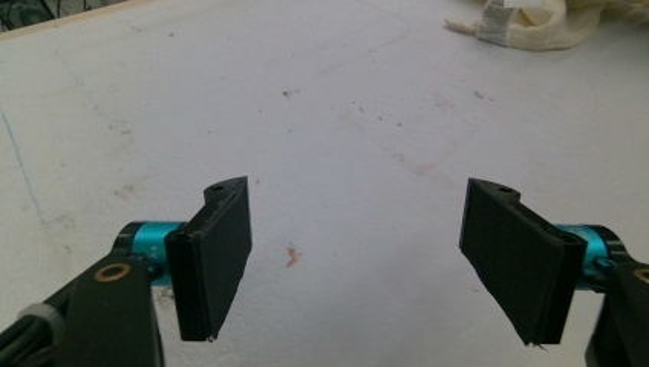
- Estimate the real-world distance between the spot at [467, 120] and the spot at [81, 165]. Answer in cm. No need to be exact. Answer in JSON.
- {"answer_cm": 26}
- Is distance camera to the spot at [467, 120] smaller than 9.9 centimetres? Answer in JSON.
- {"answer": false}
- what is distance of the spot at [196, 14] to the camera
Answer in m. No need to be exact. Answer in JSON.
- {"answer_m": 0.35}
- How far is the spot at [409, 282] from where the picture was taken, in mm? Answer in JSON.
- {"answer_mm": 152}
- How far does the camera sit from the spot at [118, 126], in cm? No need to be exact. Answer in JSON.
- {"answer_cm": 23}
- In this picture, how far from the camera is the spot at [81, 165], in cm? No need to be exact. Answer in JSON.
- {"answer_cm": 20}
